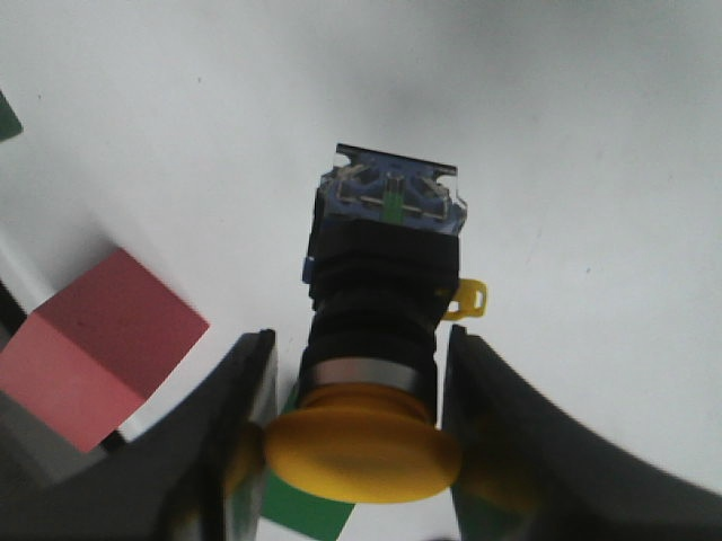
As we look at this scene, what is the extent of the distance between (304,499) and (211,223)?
139 millimetres

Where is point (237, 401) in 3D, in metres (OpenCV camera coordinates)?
(-0.020, 0.025, 0.090)

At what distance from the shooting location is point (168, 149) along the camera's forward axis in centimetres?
24.9

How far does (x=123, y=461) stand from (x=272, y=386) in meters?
0.050

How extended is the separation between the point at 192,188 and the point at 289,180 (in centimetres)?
4.9

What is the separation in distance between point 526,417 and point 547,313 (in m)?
0.164

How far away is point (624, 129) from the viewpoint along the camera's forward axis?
194mm

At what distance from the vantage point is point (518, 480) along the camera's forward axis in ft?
0.248

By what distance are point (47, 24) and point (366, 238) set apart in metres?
0.202

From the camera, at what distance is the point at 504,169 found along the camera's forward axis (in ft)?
0.696

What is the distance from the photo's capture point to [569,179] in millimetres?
207

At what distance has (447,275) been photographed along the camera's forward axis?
0.115 m

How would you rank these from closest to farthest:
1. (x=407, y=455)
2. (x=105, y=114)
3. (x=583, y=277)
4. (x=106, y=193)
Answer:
(x=407, y=455) < (x=583, y=277) < (x=105, y=114) < (x=106, y=193)

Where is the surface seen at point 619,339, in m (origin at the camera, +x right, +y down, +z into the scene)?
(0.108, 0.039, 0.233)

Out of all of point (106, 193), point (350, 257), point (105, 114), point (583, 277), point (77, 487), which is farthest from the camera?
point (106, 193)

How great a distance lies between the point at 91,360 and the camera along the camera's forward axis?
0.239 meters

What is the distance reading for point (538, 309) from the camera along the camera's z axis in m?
0.237

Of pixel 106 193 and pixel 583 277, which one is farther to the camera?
pixel 106 193

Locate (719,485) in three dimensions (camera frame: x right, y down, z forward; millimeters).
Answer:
(164, 110, 254)

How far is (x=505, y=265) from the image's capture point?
231 millimetres

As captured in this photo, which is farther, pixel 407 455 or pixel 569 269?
pixel 569 269

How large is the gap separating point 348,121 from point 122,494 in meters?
0.177

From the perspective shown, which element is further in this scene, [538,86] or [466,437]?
[538,86]
